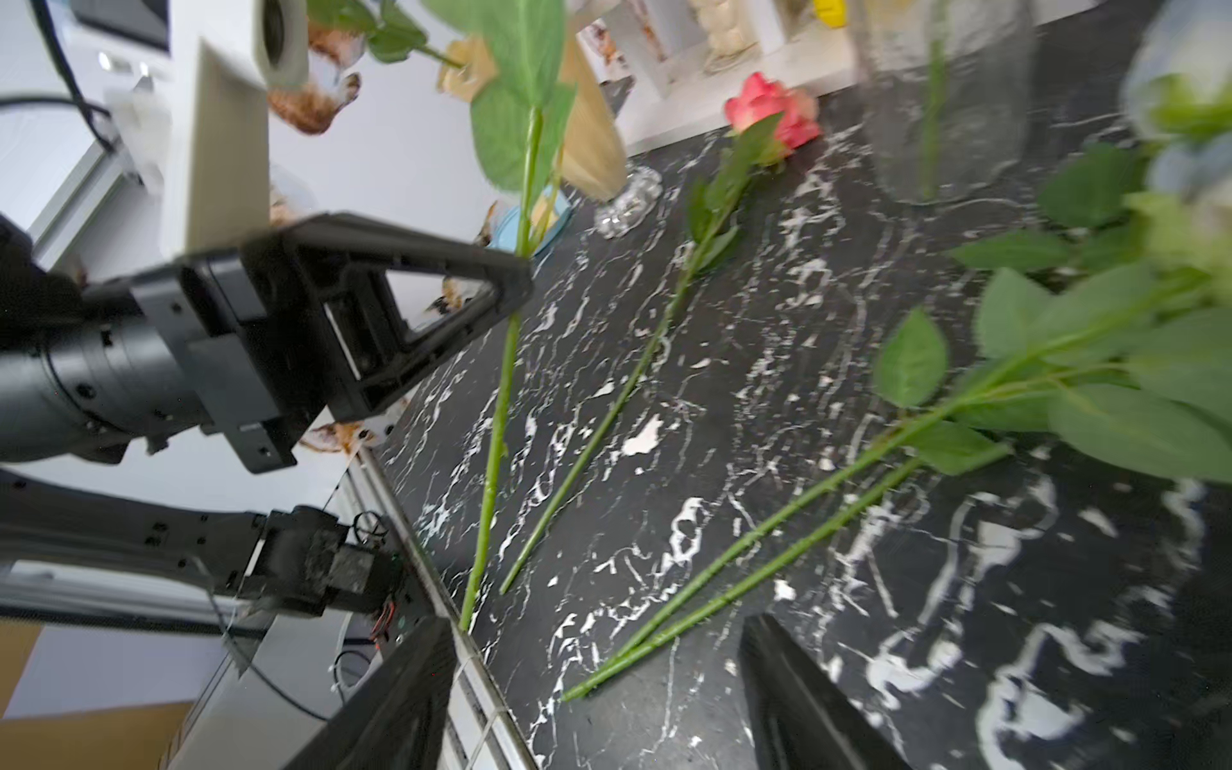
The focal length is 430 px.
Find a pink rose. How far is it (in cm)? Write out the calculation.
Position in the image: (767, 97)
Opposite edges: (742, 90), (808, 140)
Span in the image = √((808 - 742)² + (140 - 90)²) = 83 px
Real span ≈ 7.2 cm
Depth = focal length · real span / span in the image = 430 · 7.2 / 83 = 37.3 cm
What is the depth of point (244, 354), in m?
0.142
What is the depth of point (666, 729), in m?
0.254
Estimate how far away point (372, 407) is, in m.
0.184
